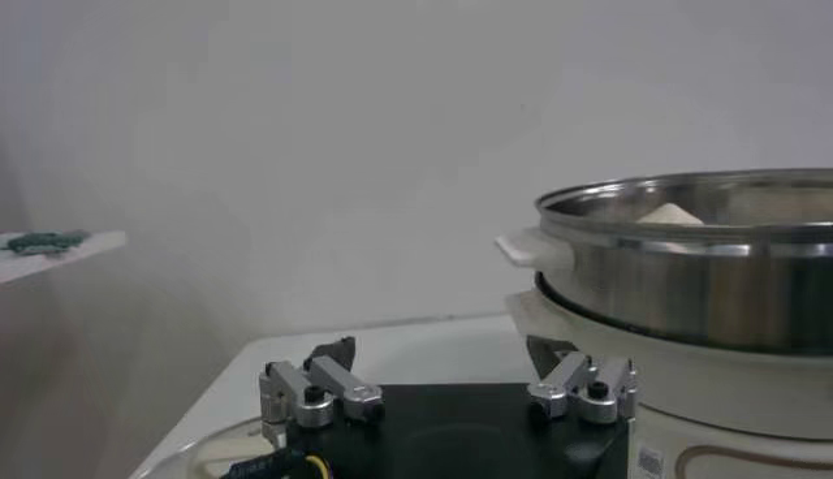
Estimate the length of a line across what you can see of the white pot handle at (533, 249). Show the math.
True size ≈ 5.8 cm
Edges: (500, 249), (572, 249)
Size in the image = 572 - 500 = 72 px
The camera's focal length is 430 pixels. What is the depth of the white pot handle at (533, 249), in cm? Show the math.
Depth = focal length × true size / size in the image = 430 × 5.8 / 72 = 34.6 cm
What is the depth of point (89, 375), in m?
0.744
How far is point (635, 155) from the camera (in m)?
0.653
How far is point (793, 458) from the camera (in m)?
0.249
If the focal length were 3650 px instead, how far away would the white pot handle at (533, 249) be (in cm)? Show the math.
Depth = focal length × true size / size in the image = 3650 × 5.8 / 72 = 294.0 cm
